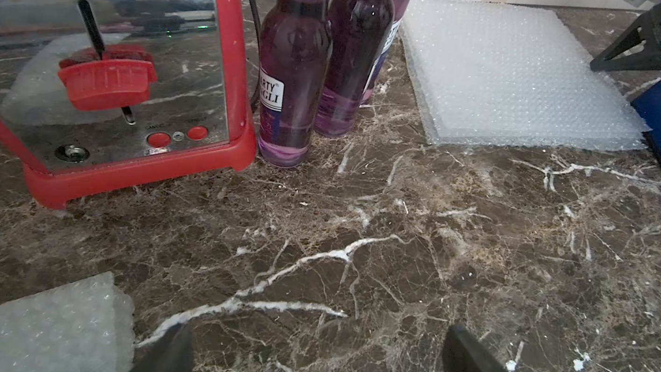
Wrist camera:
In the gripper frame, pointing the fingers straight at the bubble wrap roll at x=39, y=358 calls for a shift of 150 mm to the left and 76 mm down.
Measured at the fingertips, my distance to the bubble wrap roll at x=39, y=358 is 174 mm.
